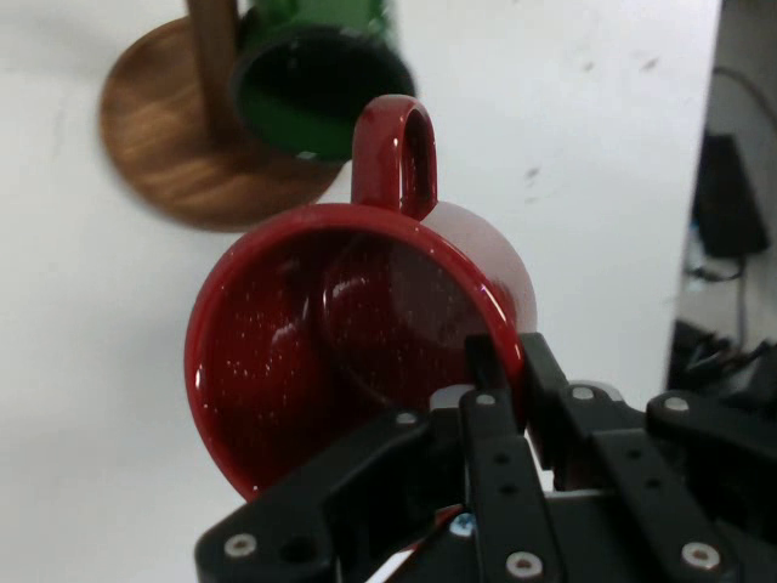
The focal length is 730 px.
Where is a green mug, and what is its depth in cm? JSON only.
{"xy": [317, 60], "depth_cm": 35.1}
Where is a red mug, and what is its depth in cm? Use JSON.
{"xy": [335, 315], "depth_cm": 25.7}
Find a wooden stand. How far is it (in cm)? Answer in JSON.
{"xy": [176, 142], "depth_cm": 42.0}
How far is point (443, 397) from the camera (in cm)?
16.3
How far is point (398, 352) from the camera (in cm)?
25.6
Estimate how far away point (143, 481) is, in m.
0.376
